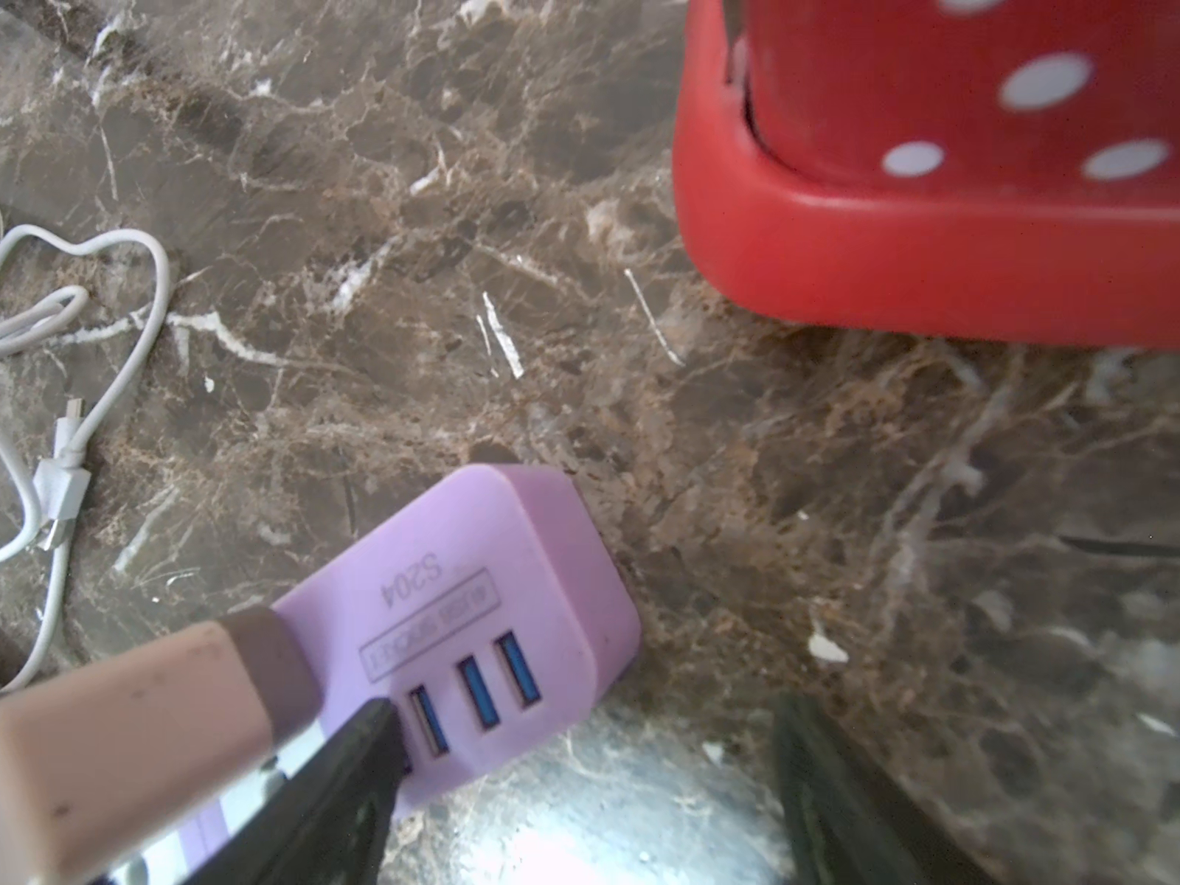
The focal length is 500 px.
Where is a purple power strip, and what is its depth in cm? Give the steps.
Pixel: (490, 563)
Edges: (323, 704), (604, 548)
Size in pixels = sqrt((604 - 323)**2 + (704 - 548)**2) = 321 px
Real size ~ 6.6 cm
Distance = focal length * real size / size in pixels = 500 * 6.6 / 321 = 10.3 cm
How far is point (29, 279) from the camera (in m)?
0.232
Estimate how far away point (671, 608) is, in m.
0.112
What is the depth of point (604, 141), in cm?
13.2
